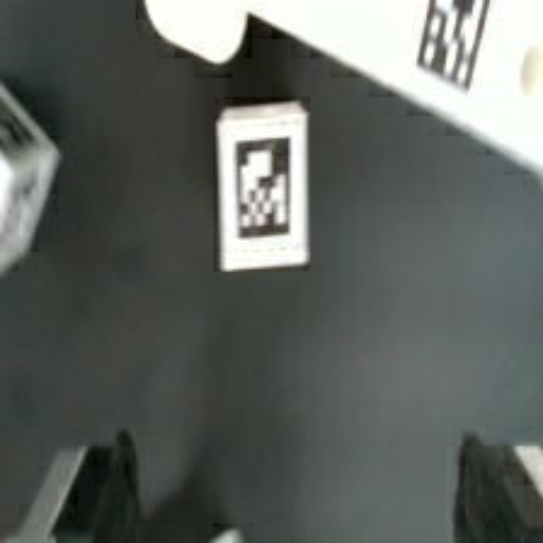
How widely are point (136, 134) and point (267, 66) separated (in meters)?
0.056

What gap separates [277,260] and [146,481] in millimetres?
99

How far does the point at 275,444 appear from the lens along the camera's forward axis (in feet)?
0.614

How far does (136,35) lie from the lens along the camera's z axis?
0.499ft

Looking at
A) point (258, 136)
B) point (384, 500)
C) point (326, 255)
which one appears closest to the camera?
point (258, 136)

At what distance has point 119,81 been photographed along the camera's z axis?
155 mm

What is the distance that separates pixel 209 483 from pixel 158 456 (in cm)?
2.6

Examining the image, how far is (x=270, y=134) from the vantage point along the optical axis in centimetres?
13.2

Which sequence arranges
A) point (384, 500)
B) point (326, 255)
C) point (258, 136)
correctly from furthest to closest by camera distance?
point (384, 500) → point (326, 255) → point (258, 136)

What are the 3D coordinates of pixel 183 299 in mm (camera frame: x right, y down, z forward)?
(-42, 8, 172)

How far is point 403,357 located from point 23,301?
17.3cm

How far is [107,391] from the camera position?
178mm

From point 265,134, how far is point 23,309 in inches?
4.72

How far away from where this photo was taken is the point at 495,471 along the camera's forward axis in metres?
0.072

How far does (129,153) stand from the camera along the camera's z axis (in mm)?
160

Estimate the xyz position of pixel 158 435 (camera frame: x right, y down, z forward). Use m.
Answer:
(-0.056, 0.045, 0.183)

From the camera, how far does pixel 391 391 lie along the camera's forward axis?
18.5 centimetres

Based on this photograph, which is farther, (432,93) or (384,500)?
(384,500)

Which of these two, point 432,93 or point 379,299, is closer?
point 432,93

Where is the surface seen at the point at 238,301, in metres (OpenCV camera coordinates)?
(-0.017, 0.009, 0.173)

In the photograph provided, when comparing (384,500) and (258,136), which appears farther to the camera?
(384,500)

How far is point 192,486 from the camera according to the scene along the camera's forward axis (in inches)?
7.44

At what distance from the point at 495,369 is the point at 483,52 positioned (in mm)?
95
